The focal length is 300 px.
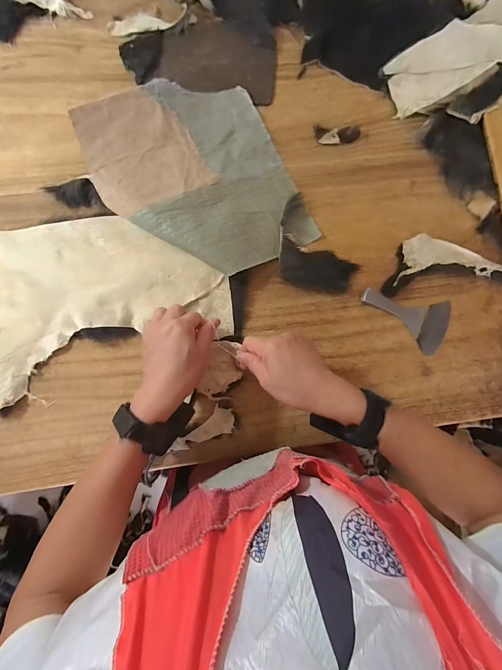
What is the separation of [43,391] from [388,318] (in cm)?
51.6

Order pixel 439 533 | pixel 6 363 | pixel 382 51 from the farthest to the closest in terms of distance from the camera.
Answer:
pixel 382 51
pixel 6 363
pixel 439 533

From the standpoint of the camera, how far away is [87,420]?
0.43 meters

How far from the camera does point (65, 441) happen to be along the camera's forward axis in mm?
420

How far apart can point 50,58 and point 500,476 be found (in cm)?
82.6

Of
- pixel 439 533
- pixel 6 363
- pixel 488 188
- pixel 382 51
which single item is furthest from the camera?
pixel 382 51

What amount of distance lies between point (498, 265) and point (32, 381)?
0.71m

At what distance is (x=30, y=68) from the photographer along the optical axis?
1.542ft

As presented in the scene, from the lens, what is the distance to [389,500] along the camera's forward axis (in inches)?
11.72

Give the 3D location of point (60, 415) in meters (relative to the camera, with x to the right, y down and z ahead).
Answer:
(-0.271, 0.115, 0.432)

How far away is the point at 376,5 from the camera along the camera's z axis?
1.564 ft

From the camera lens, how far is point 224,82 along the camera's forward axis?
474mm

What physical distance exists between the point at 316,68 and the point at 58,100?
408mm

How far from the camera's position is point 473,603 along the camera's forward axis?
211 mm

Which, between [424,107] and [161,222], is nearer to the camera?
[161,222]

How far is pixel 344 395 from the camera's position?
1.090ft

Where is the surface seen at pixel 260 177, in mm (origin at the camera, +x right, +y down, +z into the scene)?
(15, -244, 469)

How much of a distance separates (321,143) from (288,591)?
56.2 cm

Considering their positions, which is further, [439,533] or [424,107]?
[424,107]

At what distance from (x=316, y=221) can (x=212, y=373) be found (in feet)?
0.92

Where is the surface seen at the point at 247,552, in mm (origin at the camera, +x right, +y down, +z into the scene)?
(-3, 173, 242)

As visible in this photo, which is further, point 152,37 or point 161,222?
point 152,37

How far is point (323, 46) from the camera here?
19.14 inches
